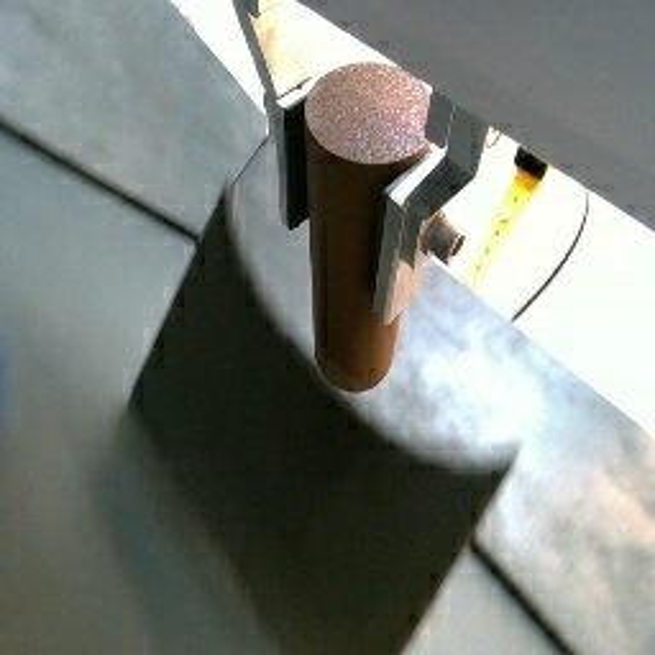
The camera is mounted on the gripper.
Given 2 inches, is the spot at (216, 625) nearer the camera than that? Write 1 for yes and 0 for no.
0
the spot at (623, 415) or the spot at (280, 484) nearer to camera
the spot at (280, 484)
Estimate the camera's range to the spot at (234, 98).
21.8 inches
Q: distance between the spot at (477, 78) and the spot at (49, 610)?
4.6 inches
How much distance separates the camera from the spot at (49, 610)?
3.3 inches
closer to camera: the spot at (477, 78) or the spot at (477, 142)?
the spot at (477, 78)
